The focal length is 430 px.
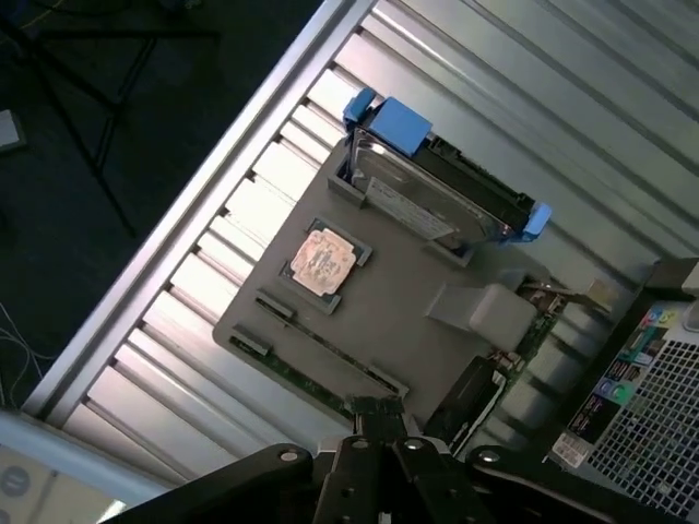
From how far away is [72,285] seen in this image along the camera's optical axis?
1168 mm

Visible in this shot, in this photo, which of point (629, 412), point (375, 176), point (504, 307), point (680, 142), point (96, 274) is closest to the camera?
point (504, 307)

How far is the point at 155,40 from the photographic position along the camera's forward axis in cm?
116.4

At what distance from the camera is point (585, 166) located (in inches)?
14.86

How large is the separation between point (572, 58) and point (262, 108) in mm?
278

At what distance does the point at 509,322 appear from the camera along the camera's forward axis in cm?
22.7

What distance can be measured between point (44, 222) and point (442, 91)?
4.015ft

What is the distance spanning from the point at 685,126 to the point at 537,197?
0.486ft

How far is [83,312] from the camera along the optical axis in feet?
3.823

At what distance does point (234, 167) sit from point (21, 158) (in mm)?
1170

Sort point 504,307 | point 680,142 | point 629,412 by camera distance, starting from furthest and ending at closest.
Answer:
point 680,142, point 629,412, point 504,307

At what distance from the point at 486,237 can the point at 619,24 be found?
0.291 m

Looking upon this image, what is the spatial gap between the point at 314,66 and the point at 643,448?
38.2cm

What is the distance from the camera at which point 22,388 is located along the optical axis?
46.15 inches

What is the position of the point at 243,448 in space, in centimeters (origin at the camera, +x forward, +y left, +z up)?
(36.4, 8.9, -15.4)

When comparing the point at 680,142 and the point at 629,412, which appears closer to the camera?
the point at 629,412

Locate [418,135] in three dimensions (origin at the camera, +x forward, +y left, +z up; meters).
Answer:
(0.214, -0.035, 0.066)

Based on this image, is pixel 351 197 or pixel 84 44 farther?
pixel 84 44

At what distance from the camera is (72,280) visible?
1.169 m

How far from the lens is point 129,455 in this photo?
36.1cm

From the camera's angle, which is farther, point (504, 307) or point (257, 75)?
point (257, 75)

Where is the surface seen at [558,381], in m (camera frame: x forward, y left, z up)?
(0.373, -0.184, -0.100)

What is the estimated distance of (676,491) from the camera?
242 millimetres
